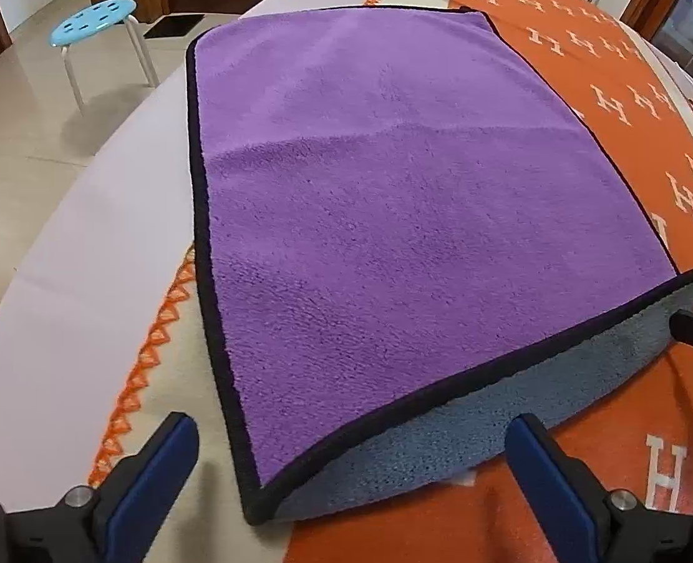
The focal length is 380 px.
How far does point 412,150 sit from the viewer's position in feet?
0.649

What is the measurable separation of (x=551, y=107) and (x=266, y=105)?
0.712 ft

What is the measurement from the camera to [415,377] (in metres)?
0.142

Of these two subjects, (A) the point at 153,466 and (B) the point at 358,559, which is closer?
(A) the point at 153,466

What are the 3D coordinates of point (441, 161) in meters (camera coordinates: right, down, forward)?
(0.051, -0.065, 0.197)

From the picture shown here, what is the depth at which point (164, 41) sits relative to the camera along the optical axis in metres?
1.513

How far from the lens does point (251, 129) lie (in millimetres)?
192

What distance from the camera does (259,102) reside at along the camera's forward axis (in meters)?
0.204

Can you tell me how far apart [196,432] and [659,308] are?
223 mm

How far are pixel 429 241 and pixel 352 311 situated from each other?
0.167 ft

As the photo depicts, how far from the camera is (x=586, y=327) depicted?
142 millimetres

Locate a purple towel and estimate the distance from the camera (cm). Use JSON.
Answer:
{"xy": [400, 211], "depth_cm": 17.7}

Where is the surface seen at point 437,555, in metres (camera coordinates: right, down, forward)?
(0.035, 0.103, 0.115)

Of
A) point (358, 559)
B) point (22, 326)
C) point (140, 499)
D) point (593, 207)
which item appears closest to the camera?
point (140, 499)

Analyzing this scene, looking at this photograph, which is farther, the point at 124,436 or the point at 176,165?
the point at 176,165

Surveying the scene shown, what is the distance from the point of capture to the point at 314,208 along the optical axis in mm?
172

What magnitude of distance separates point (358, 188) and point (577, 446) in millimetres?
160

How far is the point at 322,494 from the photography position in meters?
0.108

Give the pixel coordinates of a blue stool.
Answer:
[94,21]
